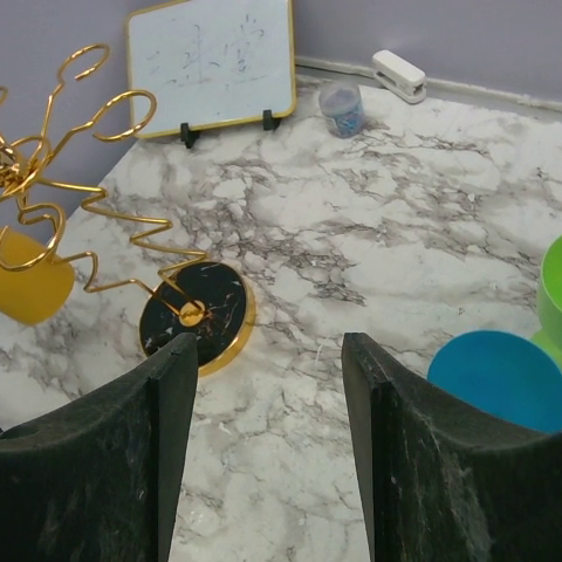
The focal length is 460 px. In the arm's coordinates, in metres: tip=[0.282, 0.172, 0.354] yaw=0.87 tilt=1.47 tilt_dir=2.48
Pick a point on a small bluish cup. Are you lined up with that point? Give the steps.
Small bluish cup: pixel (501, 374)
Spot straight below the gripper: (398, 494)
Gap right in the picture: about 0.093 m
Gap up in the picture: about 0.048 m
Picture right, in the arm's axes = (cos(yaw), sin(yaw)) = (cos(0.87), sin(0.87)) = (0.645, 0.764)
Picture up, in the arm's axes = (-sin(yaw), cos(yaw)) = (-0.764, 0.645)
Move = gap right * picture right + gap up * picture up = 0.093 * (0.645, 0.764) + 0.048 * (-0.764, 0.645) = (0.023, 0.102) m
Target = tip + move = (0.282, 0.172) + (0.023, 0.102) = (0.305, 0.274) m
Distance to move = sqrt(0.023^2 + 0.102^2) = 0.105 m
Lined up (within 0.02 m)? 0.105 >= 0.02, so no
